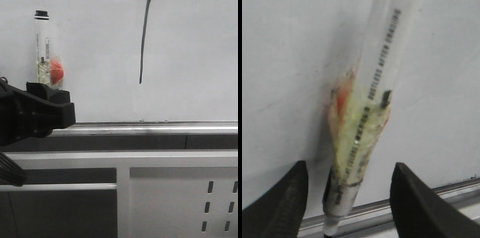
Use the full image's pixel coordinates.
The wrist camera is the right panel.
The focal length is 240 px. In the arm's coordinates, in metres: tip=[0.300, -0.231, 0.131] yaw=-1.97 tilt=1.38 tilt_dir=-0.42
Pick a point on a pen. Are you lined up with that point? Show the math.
Pen: at (375, 99)
Going straight down, the gripper lands at: (334, 237)
Gap right in the image: about -0.001 m
Gap up in the image: about -0.011 m, ignoring height (the point only appears above the landing spot because of the viewpoint)
Image right, in the arm's axes = (cos(yaw), sin(yaw)) = (cos(-1.97), sin(-1.97)) = (-0.389, -0.921)
Image up, in the arm's axes = (-sin(yaw), cos(yaw)) = (0.921, -0.389)
Move = gap right * image right + gap up * image up = -0.001 * (-0.389, -0.921) + (-0.011) * (0.921, -0.389) = (-0.010, 0.005) m
Goal = tip + move = (0.300, -0.231) + (-0.010, 0.005) = (0.290, -0.226) m
Distance to move = sqrt((-0.010)^2 + 0.005^2) = 0.011 m
Lined up (within 0.02 m)? 0.011 < 0.02, so yes
